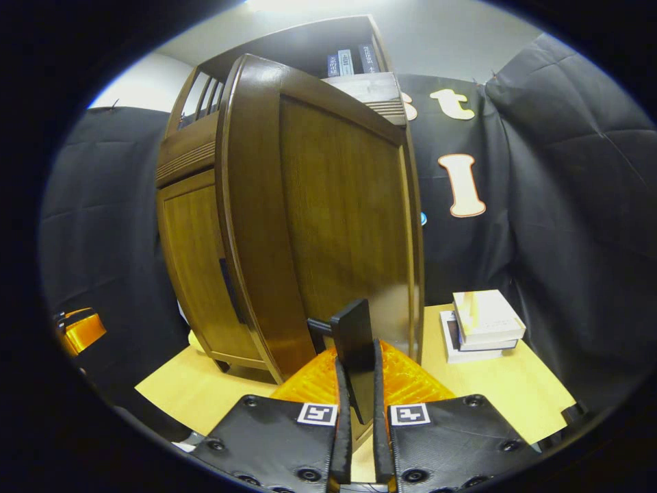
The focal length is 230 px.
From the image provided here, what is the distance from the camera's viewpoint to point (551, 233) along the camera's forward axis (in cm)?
51.2

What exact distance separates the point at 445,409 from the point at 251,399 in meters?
0.073

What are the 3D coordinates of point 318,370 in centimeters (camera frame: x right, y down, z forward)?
(-0.8, 7.2, 9.7)

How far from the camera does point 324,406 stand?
6.2 centimetres

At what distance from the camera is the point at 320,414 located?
2.20 inches

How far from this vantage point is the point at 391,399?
67 mm

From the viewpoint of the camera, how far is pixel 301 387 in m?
0.082

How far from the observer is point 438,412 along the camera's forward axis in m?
0.047

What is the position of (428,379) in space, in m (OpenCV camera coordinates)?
(0.044, 0.072, 0.078)

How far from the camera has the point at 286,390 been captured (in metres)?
0.079

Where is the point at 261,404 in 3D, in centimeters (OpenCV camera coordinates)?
(-2.9, 6.7, 6.0)

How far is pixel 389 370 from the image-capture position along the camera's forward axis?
0.090m

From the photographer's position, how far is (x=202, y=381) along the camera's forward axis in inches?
13.85
